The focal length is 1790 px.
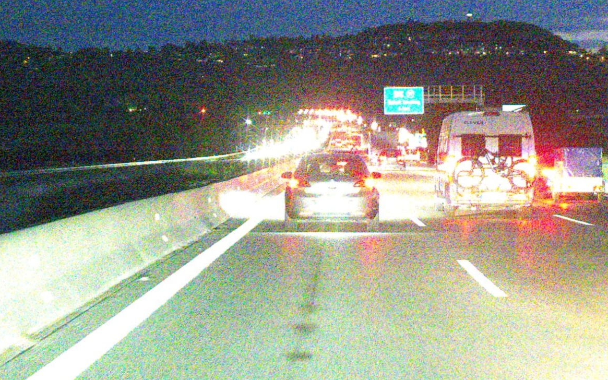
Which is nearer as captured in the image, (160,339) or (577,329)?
(160,339)

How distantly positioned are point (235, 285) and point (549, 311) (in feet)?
13.6

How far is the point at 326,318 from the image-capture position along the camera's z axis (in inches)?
640

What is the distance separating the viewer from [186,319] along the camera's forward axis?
52.6ft

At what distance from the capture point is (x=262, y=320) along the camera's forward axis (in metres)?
15.9

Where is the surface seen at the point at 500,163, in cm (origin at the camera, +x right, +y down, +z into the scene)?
(431, -58, 3904)

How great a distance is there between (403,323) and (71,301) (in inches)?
116

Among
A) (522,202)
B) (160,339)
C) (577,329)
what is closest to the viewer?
(160,339)

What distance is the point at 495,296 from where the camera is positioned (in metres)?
18.7

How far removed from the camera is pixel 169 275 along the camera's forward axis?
2138 centimetres

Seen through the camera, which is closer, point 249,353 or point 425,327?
point 249,353

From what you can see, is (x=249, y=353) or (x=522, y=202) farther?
(x=522, y=202)

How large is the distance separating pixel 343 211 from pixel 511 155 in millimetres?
8536

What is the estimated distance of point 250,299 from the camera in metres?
18.2

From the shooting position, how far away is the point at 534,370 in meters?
12.4

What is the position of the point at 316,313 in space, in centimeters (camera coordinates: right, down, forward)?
(12, 114, 1656)

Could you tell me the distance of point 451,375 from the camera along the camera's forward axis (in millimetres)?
12208

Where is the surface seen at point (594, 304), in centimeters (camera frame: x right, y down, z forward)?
(291, 114, 1788)

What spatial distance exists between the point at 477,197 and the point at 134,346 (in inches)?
1023

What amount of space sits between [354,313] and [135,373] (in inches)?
188

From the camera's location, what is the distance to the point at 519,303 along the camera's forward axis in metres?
17.9

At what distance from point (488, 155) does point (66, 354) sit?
2667 cm

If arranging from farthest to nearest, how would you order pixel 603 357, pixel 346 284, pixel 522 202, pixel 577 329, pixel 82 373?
pixel 522 202
pixel 346 284
pixel 577 329
pixel 603 357
pixel 82 373
